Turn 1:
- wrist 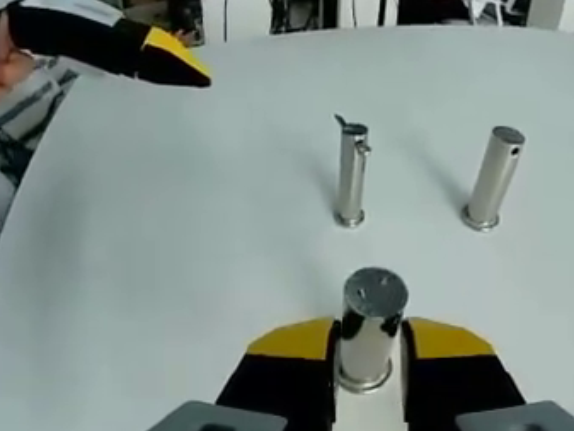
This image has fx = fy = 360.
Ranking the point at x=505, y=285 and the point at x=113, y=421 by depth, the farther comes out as the point at x=505, y=285.
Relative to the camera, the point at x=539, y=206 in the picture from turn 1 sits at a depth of 20.8 cm.
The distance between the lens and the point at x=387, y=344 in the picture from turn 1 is 11.4 cm.
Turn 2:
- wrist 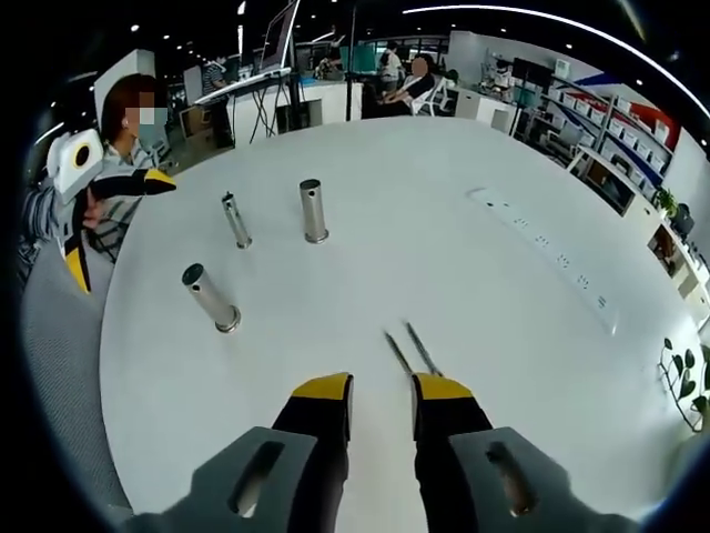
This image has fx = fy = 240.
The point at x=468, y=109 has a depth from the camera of 233.8 cm.
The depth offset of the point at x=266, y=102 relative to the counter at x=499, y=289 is 119.0 cm.
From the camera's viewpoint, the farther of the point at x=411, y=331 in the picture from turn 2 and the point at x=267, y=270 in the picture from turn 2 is the point at x=267, y=270 in the picture from turn 2.
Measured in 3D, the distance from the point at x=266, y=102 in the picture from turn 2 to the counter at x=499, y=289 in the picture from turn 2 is 205.9 cm.
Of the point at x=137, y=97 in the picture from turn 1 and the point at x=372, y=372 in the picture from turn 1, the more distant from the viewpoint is the point at x=137, y=97 in the picture from turn 1.
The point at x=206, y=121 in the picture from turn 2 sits 266.2 cm from the camera.
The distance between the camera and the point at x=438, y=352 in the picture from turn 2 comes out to 16.6 cm.
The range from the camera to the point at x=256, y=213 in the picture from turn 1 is 22.6 cm.
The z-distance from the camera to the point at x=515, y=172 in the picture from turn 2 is 41.0 cm.
